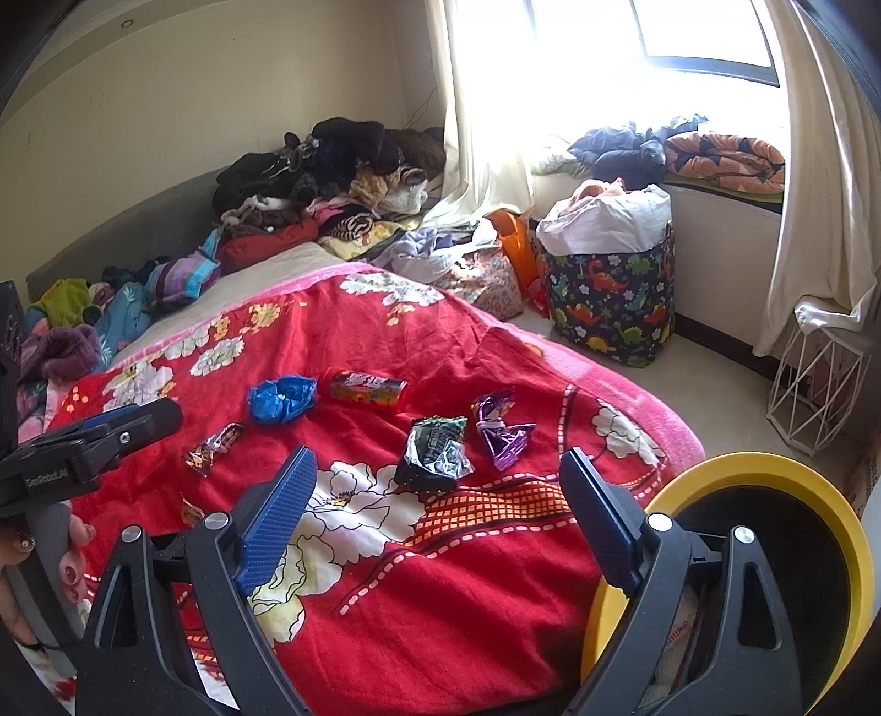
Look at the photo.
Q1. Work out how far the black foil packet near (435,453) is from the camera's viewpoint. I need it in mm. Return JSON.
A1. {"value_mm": 258}

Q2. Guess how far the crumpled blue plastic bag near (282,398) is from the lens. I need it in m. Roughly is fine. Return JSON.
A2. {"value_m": 0.33}

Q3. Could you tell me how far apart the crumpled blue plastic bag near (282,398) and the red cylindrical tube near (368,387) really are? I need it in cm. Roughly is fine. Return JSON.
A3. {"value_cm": 9}

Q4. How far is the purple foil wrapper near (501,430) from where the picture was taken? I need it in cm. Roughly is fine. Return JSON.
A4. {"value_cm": 28}

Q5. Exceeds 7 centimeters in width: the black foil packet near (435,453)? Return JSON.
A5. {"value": false}

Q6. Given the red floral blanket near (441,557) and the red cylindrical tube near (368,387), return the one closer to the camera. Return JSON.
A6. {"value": "red floral blanket"}

